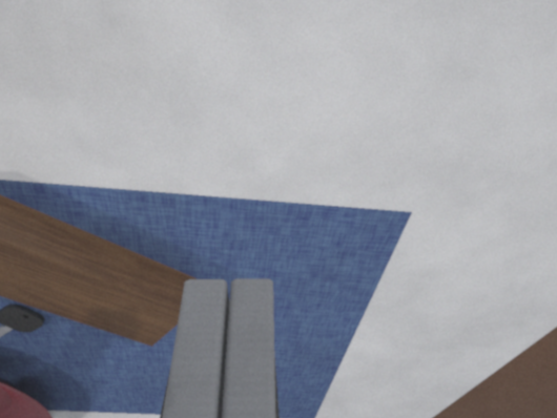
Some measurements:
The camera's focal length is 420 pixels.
> What distance separates the block at (52, 264) from the camera in inches? Roughly is fine.
~8in.
> Tell me the distance from the camera to the key at (17, 319). (Unit: inches) Roughly is fine.
~11in.
> Which lies at a shorter distance from the camera: the surface at (312, 245) or the surface at (158, 44)?
The surface at (158, 44).
> please estimate depth for the surface at (410, 412)
(Unit: inches) Roughly is fine.
~16in.
> Tell me the distance from the camera to the surface at (106, 362). (Unit: inches) Roughly is fine.
~13in.
> Give an estimate of the distance between the key at (17, 319) and the block at (52, 264). (Unit: inches) Roughly is fine.
~4in.
> Between the surface at (223, 266) and the surface at (150, 154), what's closest to the camera?
The surface at (150, 154).
> Does the surface at (57, 326) sit beyond the 5in mark from the camera? Answer yes or no.
Yes.
